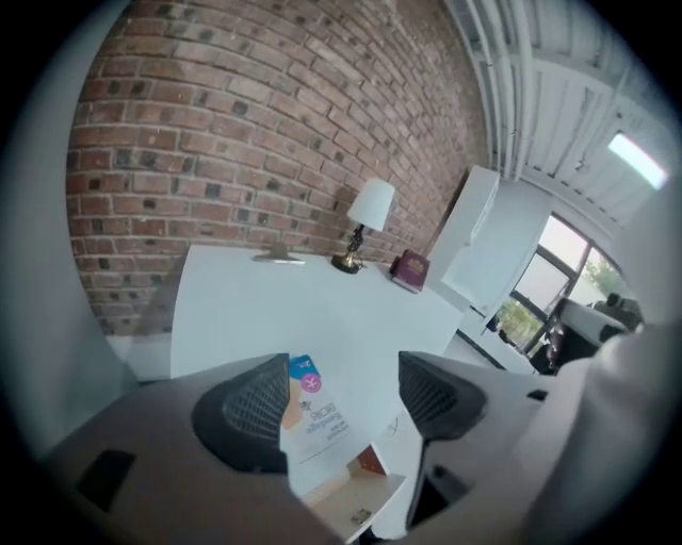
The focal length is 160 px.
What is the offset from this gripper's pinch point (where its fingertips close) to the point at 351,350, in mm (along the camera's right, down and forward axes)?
(9, 113, 213)

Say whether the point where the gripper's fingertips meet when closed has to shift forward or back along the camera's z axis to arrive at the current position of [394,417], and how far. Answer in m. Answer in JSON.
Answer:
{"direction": "forward", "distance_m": 0.104}

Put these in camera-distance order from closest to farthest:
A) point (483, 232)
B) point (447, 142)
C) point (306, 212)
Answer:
point (306, 212) → point (447, 142) → point (483, 232)

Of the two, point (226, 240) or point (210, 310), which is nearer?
point (210, 310)

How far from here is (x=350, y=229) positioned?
0.754 m

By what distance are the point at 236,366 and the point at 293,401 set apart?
6.54 inches

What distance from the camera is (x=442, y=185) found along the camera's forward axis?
3.436 ft

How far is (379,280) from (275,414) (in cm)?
71.2

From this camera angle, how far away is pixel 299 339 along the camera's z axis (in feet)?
0.975

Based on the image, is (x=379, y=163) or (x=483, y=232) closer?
(x=379, y=163)

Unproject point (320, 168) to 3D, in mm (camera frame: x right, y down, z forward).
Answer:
(-80, -369, 499)

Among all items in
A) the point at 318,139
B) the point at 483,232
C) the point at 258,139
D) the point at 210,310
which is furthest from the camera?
the point at 483,232

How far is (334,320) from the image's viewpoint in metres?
0.385

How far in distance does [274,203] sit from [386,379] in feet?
1.902

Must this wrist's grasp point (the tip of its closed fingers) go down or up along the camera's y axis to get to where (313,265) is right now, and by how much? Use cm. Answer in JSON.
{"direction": "up", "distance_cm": 8.4}

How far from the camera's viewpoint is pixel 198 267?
0.322 m

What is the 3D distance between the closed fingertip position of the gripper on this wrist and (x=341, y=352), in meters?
0.227

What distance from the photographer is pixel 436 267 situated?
1407mm

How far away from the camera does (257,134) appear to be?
0.327 meters

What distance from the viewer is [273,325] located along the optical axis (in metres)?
0.297

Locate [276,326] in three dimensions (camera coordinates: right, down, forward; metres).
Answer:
(-0.134, 0.106, 0.299)

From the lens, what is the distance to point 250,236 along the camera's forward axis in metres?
0.492

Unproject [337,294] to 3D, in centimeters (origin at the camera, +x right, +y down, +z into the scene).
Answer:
(-1.9, 6.6, 49.7)

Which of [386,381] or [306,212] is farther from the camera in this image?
[306,212]

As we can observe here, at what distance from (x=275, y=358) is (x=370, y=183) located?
60.7 centimetres

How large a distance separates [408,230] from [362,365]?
104.1 cm

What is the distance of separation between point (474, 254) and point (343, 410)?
2.696 meters
